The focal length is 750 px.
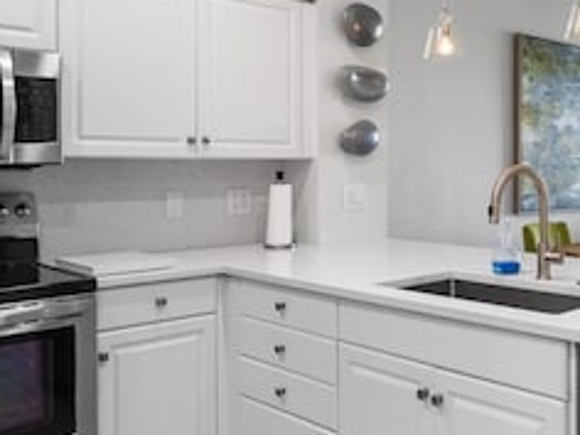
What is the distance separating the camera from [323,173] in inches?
141

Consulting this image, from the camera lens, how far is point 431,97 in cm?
451

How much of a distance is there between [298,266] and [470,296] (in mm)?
654

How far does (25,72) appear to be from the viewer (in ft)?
9.11

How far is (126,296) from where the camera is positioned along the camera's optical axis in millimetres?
2798

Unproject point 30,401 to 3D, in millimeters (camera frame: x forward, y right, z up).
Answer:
(2625, -747, -549)

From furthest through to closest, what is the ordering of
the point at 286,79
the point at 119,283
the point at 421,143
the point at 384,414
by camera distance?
the point at 421,143 → the point at 286,79 → the point at 119,283 → the point at 384,414

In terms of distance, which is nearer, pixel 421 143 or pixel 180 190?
pixel 180 190

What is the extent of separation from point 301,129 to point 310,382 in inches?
52.8

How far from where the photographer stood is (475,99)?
188 inches

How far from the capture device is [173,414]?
2.92m

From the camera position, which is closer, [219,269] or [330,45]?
[219,269]

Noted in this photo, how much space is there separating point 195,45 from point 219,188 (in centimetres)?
68

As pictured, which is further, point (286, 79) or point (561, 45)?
point (561, 45)

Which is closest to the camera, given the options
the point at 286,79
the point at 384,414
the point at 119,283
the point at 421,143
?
the point at 384,414

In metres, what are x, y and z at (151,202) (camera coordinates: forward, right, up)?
(3.40, -0.54, 0.07)

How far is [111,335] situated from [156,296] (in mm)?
189

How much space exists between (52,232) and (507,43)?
3168 mm

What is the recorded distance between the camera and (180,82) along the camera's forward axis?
3.16 m

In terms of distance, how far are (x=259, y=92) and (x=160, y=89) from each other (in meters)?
0.45

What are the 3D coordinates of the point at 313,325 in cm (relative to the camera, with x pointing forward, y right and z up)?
(256, 9, -35)

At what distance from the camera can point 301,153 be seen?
11.6 feet

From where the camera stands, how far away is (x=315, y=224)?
11.8 ft
